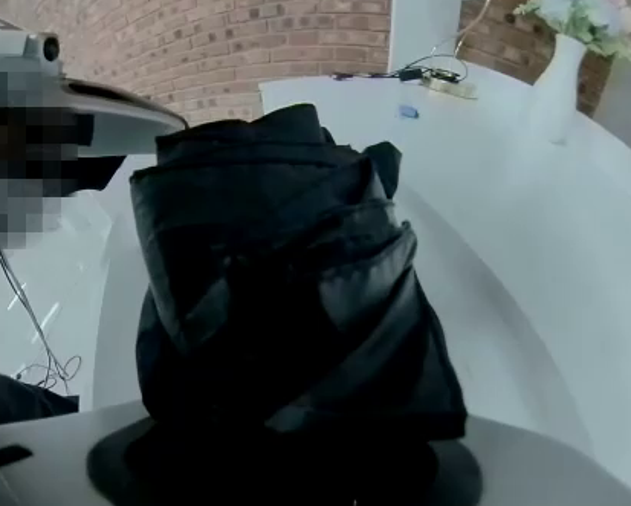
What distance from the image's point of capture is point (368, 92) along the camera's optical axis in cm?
38.9

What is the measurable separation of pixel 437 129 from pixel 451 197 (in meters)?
0.158

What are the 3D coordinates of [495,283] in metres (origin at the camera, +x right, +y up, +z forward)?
(0.141, -0.020, 0.159)

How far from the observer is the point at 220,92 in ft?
3.066

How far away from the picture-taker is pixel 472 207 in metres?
0.161

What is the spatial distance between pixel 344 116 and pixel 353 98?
0.107 metres

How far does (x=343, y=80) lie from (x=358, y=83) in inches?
1.63

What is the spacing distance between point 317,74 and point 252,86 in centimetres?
29.2

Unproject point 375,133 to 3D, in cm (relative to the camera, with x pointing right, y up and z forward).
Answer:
(6.7, 13.1, 24.3)

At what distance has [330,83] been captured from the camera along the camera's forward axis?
450mm

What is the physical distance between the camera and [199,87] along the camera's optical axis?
0.926 m

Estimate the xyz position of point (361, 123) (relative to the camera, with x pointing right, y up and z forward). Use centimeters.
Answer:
(5.8, 15.8, 26.7)

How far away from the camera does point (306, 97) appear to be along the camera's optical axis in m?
0.374

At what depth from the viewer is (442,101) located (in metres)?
0.384

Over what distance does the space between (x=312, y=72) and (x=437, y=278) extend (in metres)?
0.952

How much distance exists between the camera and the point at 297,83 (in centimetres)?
46.6

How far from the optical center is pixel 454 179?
0.183 meters

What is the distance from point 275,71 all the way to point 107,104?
99.4 centimetres
